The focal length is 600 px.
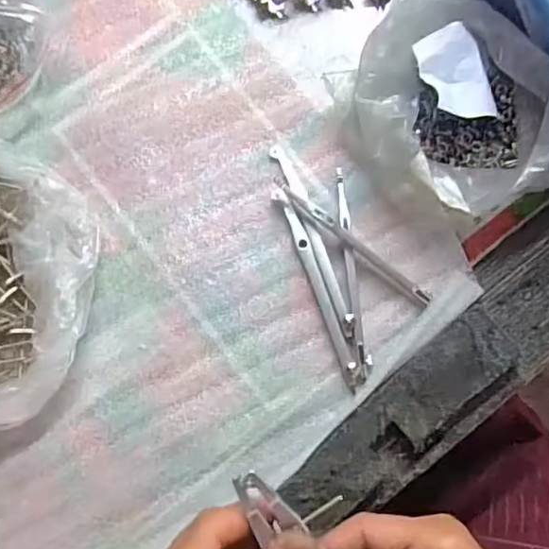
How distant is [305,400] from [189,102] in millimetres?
194

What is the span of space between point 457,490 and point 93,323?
296 millimetres

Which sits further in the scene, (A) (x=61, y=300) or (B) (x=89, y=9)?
(B) (x=89, y=9)

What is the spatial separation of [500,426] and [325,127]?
0.925 feet

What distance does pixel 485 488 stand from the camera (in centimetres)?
45.8

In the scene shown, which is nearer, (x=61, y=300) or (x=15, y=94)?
(x=61, y=300)

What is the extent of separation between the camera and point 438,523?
0.920 ft

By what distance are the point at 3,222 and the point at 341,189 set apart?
0.195 meters

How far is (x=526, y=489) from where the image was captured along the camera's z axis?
464mm

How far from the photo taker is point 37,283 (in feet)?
1.133

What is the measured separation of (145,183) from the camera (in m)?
0.370

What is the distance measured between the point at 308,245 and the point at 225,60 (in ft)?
0.417

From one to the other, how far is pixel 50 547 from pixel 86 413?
75mm

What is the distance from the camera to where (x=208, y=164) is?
1.216 feet

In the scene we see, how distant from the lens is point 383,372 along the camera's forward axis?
1.127 feet

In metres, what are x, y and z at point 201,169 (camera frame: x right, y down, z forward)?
(-0.044, -0.064, 0.370)

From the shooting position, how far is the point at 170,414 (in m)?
0.353

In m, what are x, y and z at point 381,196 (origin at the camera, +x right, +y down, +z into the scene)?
(0.066, -0.048, 0.366)

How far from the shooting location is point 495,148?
14.05 inches

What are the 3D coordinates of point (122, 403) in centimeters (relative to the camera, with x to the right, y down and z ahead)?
(-8.7, 7.4, 35.4)
